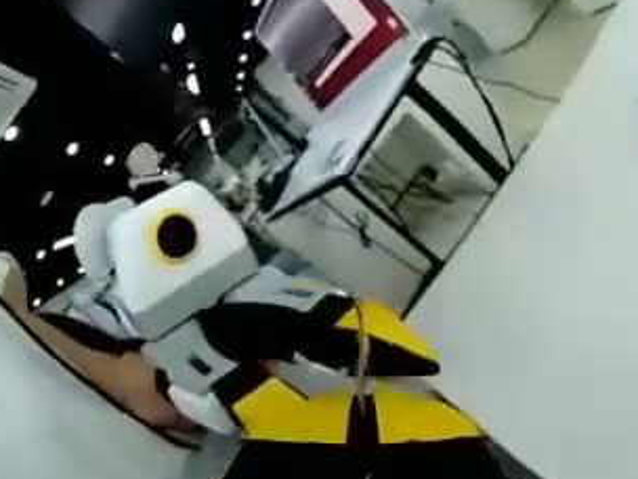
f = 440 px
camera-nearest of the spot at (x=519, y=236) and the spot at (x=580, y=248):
spot at (x=580, y=248)
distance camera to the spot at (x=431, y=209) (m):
2.449
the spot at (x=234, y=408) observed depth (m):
0.165
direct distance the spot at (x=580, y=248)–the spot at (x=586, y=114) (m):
0.213
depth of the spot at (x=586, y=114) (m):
0.438
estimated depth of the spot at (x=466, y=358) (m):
0.366
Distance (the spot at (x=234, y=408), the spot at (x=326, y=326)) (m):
0.055
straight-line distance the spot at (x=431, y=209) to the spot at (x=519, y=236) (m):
2.084
